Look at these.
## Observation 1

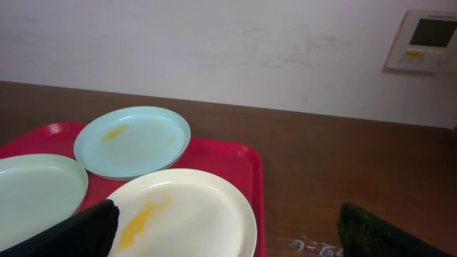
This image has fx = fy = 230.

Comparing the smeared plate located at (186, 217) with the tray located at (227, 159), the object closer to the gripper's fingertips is the smeared plate.
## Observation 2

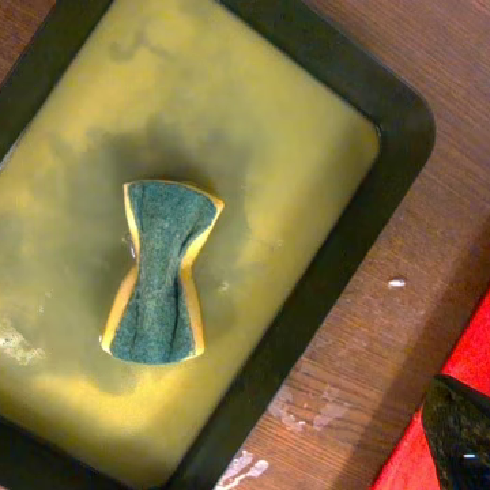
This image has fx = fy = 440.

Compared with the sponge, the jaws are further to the right in the image.
